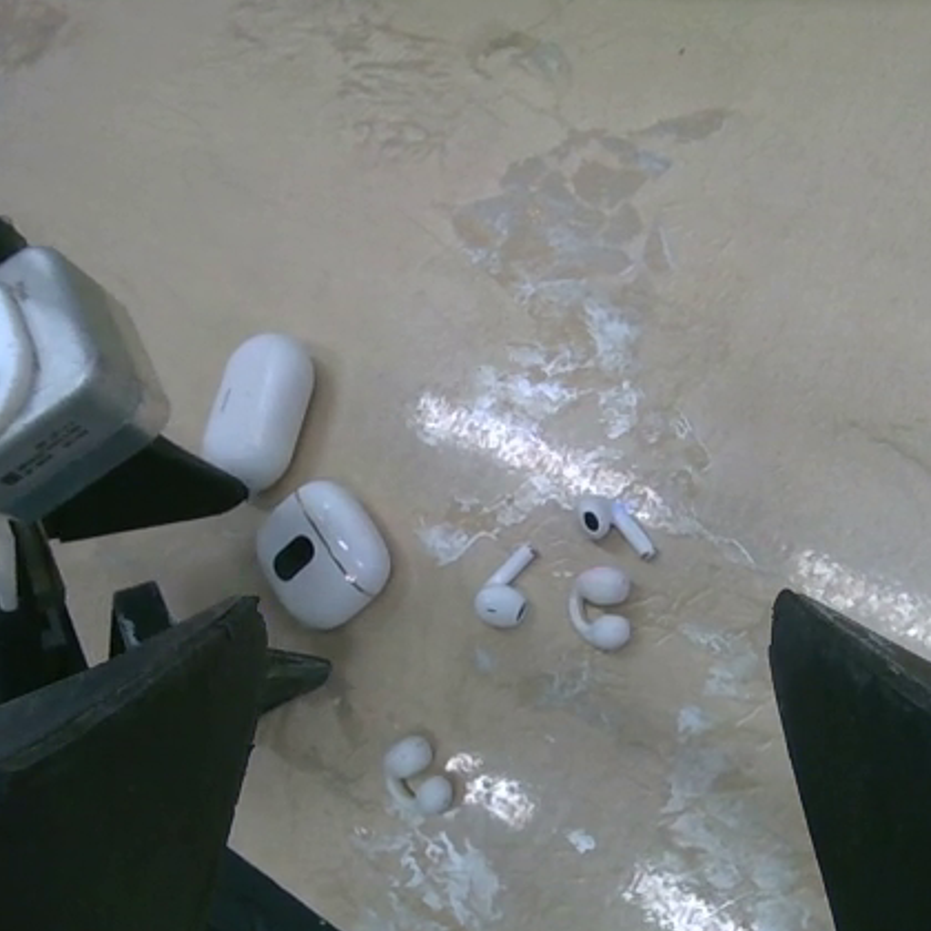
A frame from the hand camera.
**From this vantage point, how far off is the earbud located at (601,584)? Round it. Write numbers in words.**
Twelve inches

**Check whether the width of the charging case located at (324,559) is under 4.3 inches. (yes/no)**
Yes

**How far is the charging case located at (324,559) away from the earbud located at (601,584)? Round it. Write numbers in words.**
Four inches

